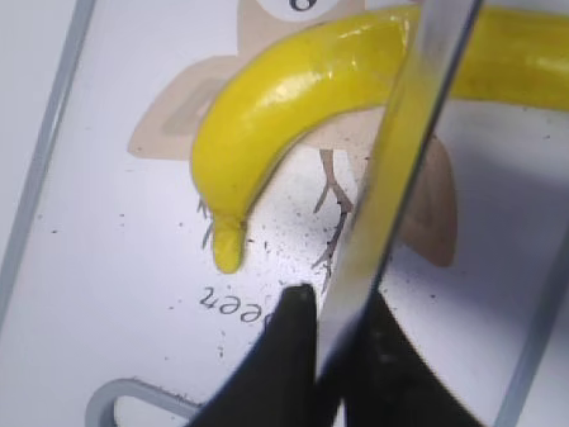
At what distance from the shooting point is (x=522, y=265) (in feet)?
0.780

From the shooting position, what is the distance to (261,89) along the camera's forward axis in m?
0.214

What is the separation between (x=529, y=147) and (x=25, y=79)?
0.685 feet

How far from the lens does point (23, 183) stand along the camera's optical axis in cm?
27.7

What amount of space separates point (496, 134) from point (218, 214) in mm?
110

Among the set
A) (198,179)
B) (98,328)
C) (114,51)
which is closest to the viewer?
(198,179)

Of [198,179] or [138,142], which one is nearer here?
[198,179]

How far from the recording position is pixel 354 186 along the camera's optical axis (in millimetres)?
245

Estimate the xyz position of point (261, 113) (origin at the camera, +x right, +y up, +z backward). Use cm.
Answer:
(-0.8, 3.5, -21.6)

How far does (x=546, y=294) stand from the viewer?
0.239m

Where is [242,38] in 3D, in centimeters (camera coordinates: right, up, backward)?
(-1.7, 7.0, -24.6)

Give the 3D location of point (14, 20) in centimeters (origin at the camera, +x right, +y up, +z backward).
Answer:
(-11.4, 8.2, -26.8)

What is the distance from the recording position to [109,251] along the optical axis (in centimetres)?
27.1

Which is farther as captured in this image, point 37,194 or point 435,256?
point 37,194

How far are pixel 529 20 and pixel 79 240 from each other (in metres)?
0.198

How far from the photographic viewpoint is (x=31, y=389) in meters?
0.289

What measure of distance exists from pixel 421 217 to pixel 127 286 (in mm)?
127

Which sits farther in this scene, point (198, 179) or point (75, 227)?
point (75, 227)

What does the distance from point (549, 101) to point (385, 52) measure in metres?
0.057

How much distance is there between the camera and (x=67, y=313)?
0.280 metres

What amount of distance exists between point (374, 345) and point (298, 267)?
0.523ft

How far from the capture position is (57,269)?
27.7 cm

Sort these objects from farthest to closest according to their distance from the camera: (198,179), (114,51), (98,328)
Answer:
1. (98,328)
2. (114,51)
3. (198,179)
